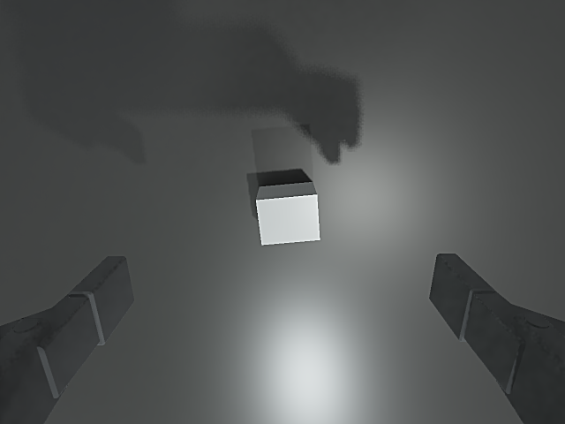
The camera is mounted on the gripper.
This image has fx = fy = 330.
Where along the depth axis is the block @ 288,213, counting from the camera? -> 17.7 cm
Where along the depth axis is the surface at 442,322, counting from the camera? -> 23.4 cm
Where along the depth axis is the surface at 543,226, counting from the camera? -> 20.9 cm
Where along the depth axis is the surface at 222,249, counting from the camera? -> 21.5 cm
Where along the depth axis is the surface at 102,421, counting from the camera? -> 26.8 cm
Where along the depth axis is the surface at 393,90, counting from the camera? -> 18.1 cm
